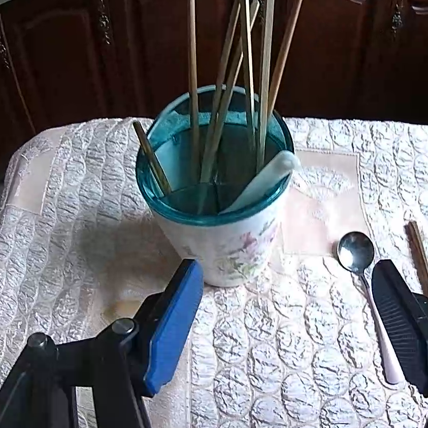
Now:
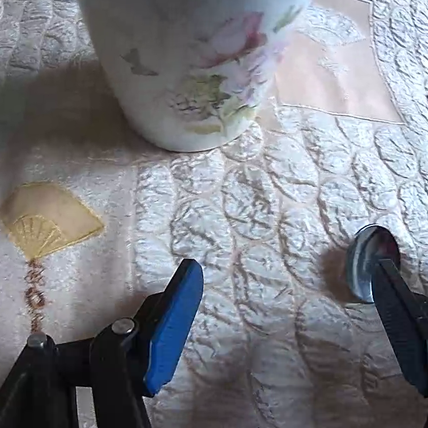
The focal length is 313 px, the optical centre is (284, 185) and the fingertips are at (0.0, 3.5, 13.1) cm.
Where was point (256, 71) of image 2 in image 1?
[255, 251]
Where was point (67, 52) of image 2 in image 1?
[140, 209]
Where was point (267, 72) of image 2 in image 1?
[263, 248]
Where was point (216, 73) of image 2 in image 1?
[232, 257]
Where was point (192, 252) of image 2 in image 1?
[224, 346]
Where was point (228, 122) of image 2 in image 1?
[246, 273]
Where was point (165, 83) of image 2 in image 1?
[207, 262]
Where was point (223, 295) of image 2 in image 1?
[240, 369]
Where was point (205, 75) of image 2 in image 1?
[226, 257]
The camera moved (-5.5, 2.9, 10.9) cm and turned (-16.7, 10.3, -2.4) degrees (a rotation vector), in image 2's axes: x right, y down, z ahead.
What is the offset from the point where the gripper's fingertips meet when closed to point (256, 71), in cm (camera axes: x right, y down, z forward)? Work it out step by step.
Match in image 1: (255, 251)
Lens distortion: too large to triangulate
Depth ≈ 13.2 cm
Right of the camera ≈ -1.3 cm
Down from the camera ≈ -5.1 cm
Offset = (right, down, depth) - fingertips = (-1.3, -5.1, 13.2) - (0.0, 3.5, 13.1) = (-1.3, -8.6, 0.1) cm
If I closed now, would that point be between the fingertips? no
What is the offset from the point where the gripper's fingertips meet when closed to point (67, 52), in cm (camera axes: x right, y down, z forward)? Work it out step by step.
Match in image 1: (140, 209)
Lens distortion: too large to triangulate
Depth ≈ 17.4 cm
Right of the camera ≈ -16.0 cm
Down from the camera ≈ -9.8 cm
Offset = (right, down, depth) - fingertips = (-16.0, -9.8, 17.4) - (0.0, 3.5, 13.1) = (-16.0, -13.3, 4.3) cm
If I closed now, would that point be between the fingertips? no
